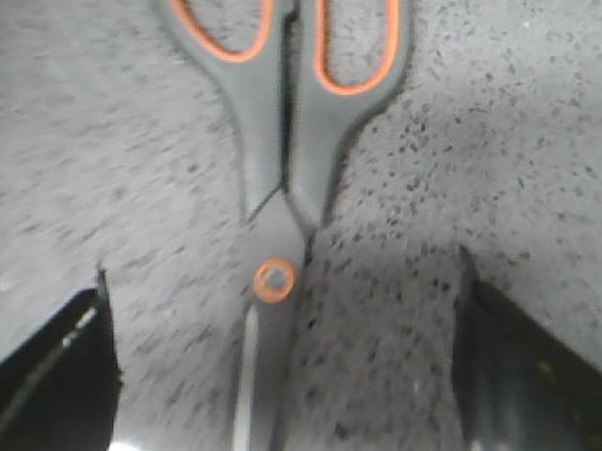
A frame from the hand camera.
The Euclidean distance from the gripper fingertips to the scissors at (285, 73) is 10.2 cm.
